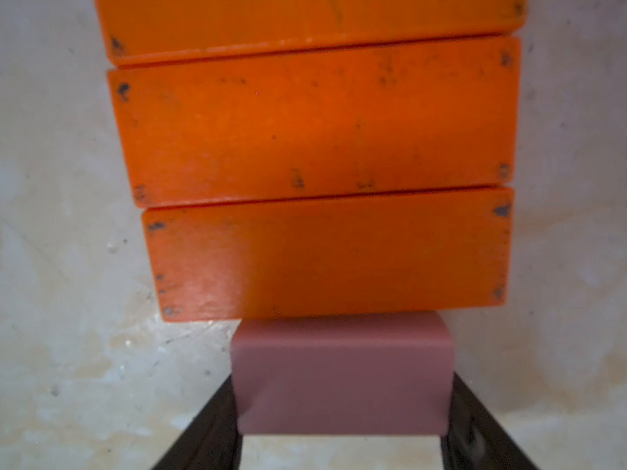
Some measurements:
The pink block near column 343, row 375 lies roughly 21 mm from the fingertips.
